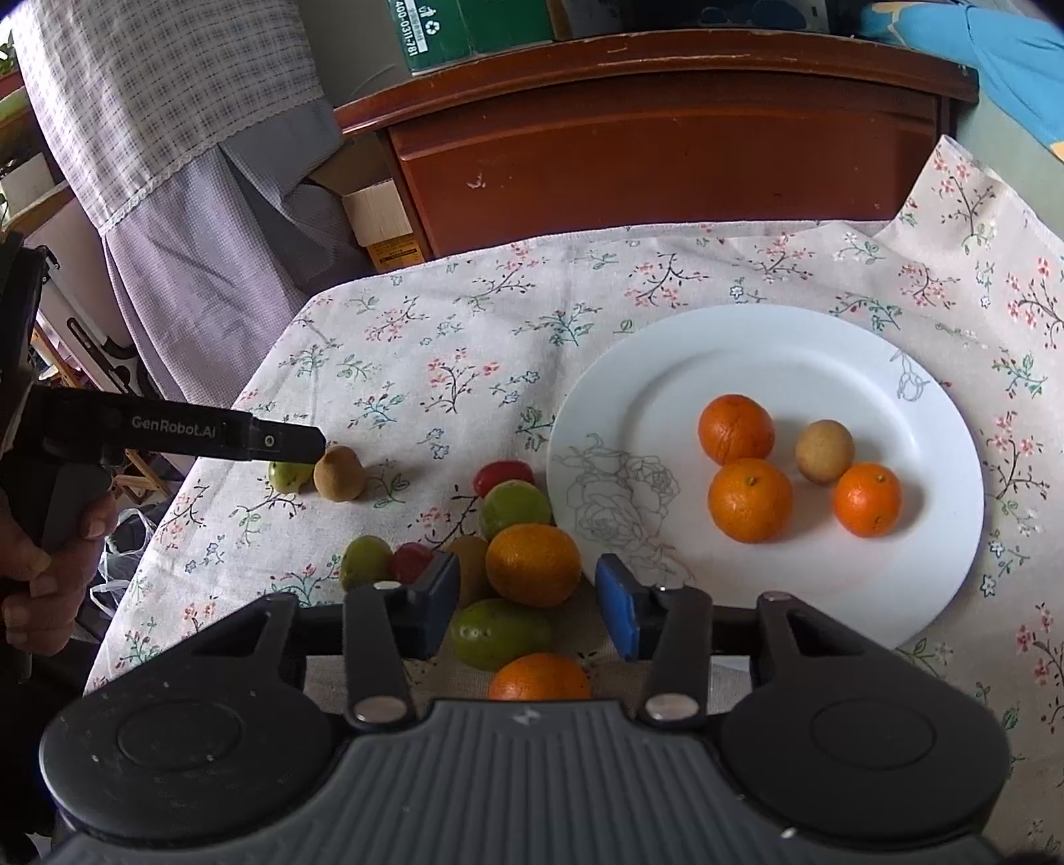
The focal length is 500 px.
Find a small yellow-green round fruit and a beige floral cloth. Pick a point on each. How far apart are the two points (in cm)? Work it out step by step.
Small yellow-green round fruit: pixel (338, 472), depth ≈ 24.3 cm
Beige floral cloth: pixel (445, 367), depth ≈ 31.6 cm
Gap across the image ≈ 7.9 cm
Depth gap = 31.6 - 24.3 = 7.3 cm
Straight-line distance = √(gap across the image² + depth gap²) = √(7.9² + 7.3²) = 10.8 cm
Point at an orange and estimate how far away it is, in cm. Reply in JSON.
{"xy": [751, 497], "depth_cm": 16.5}
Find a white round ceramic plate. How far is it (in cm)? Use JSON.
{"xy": [630, 472], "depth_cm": 21.7}
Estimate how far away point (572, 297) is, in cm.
33.2
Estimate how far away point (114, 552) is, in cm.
50.5
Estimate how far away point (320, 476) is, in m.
0.245
